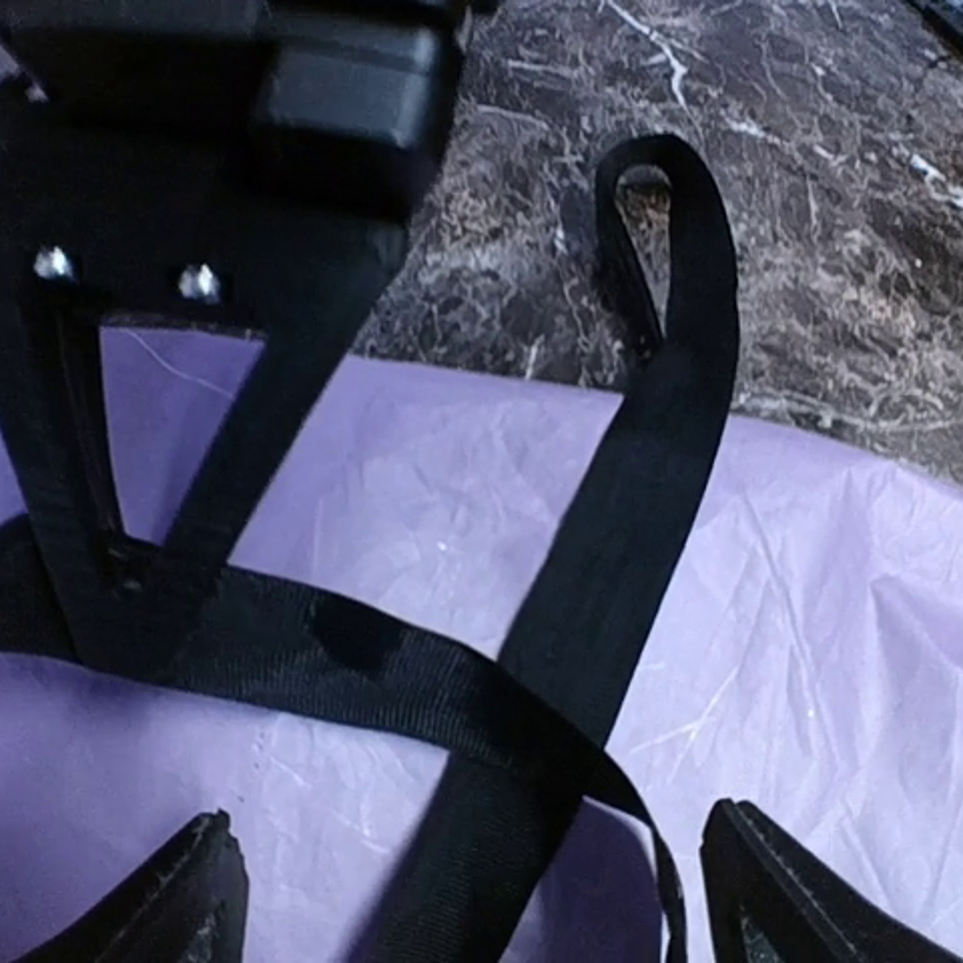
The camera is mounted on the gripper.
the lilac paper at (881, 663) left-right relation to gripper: Right.
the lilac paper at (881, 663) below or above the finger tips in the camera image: Above.
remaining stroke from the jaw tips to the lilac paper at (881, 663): 39 millimetres.
